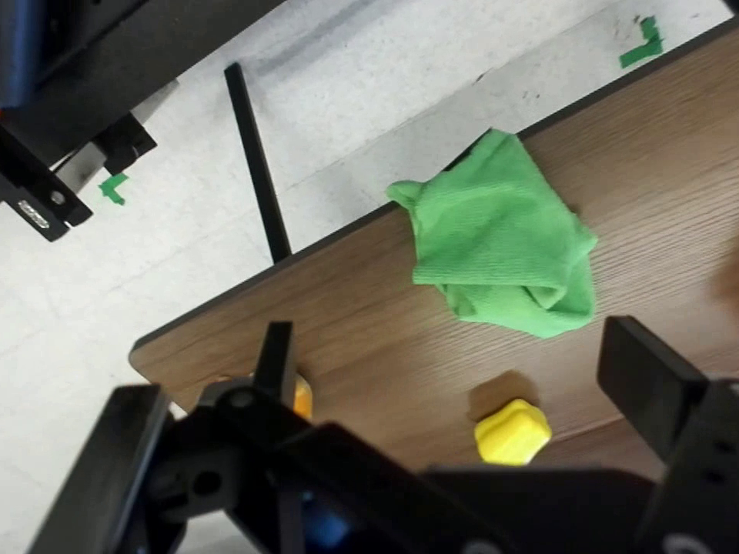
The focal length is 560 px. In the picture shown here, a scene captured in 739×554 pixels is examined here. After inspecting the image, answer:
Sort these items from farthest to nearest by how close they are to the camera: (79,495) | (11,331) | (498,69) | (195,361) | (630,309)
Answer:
1. (11,331)
2. (498,69)
3. (195,361)
4. (630,309)
5. (79,495)

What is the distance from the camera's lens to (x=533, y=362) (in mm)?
473

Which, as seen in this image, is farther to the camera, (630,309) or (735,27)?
(630,309)

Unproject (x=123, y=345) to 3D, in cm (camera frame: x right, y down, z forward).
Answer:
(-64.3, 17.8, 146.1)

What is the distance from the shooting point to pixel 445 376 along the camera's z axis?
19.15 inches

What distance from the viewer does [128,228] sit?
1.241 meters

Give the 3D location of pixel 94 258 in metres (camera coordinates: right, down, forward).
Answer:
(-0.636, -0.044, 1.290)

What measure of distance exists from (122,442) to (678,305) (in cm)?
43.2

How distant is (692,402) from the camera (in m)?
0.124

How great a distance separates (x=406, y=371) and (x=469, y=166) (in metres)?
0.207

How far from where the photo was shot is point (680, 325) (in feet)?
1.451

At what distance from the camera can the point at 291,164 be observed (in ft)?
3.758

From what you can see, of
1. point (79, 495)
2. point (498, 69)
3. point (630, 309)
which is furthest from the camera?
point (498, 69)

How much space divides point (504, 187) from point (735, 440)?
0.833 feet

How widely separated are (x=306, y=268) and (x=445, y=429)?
21.9cm

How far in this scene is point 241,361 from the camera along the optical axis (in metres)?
0.481

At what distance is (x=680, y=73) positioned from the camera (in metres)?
0.329

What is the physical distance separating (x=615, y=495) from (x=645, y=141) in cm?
31.8

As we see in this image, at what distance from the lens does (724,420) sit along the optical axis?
0.103m

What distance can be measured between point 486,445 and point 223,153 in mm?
846

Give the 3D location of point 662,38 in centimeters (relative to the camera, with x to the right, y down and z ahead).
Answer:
(50.0, -40.9, 98.2)

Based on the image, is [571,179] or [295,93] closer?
[571,179]

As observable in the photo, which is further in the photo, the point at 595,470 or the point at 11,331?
the point at 11,331
